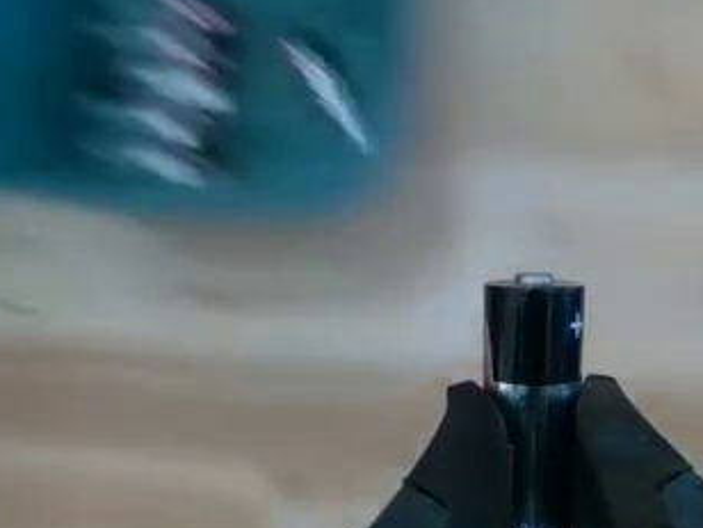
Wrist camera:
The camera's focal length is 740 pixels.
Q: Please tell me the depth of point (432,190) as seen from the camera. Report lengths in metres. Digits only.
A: 0.252
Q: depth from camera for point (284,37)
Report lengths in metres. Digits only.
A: 0.272
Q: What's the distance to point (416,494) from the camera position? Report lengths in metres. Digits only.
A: 0.071
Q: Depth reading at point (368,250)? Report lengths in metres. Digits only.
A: 0.253
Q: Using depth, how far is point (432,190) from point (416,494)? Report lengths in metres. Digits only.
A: 0.188
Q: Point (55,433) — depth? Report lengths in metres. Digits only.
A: 0.269
